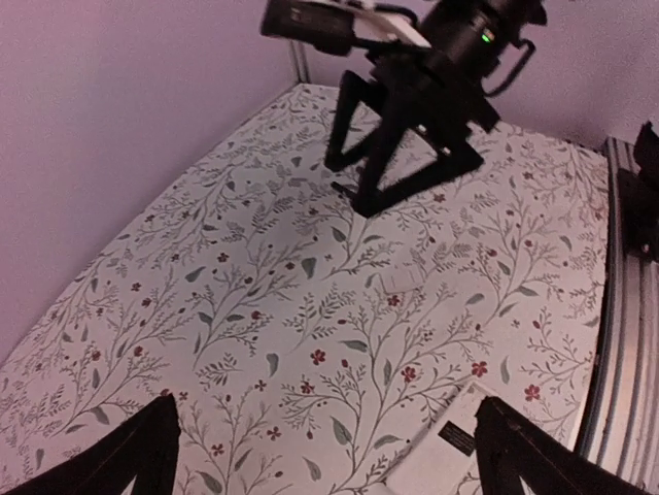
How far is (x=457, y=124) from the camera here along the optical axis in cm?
17.2

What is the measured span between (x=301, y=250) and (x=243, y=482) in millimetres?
287

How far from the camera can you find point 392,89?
0.588ft

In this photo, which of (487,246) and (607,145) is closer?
(487,246)

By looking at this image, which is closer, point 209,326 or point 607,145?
point 209,326

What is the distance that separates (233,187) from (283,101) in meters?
0.296

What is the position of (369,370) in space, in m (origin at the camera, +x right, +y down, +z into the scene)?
(0.043, 0.130, 0.340)

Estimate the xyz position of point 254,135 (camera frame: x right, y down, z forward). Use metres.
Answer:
(-0.143, -0.213, 0.669)

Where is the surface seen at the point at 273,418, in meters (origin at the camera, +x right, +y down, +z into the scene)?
(-0.053, 0.176, 0.320)

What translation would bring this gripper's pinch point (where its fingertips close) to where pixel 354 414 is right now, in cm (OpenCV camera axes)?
(2.7, 11.4, 21.8)

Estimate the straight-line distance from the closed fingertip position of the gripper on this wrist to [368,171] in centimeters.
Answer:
13.8

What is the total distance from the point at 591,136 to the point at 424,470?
684 millimetres

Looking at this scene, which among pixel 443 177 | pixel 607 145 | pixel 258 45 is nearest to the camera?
pixel 443 177

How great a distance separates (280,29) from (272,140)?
49.1 cm

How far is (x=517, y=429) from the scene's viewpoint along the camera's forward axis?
2.76 inches

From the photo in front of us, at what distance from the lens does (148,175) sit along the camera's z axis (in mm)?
580

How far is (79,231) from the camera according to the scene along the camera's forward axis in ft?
1.608

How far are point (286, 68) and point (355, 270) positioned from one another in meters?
0.607

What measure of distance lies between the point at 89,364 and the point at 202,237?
250 millimetres

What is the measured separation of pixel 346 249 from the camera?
446mm

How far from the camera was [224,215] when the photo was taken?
1.723 feet

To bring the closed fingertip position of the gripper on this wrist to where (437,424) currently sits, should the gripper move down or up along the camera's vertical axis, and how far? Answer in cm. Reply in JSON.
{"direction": "down", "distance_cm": 11.5}

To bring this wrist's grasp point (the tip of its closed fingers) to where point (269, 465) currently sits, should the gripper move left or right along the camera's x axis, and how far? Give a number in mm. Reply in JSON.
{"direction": "left", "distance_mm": 55}

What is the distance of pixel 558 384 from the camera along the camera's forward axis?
0.288 m

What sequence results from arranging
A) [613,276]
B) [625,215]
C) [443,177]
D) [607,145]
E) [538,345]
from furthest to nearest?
[607,145], [625,215], [613,276], [538,345], [443,177]

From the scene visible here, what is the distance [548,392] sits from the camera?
0.285m

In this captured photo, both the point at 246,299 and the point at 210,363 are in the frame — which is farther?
the point at 246,299
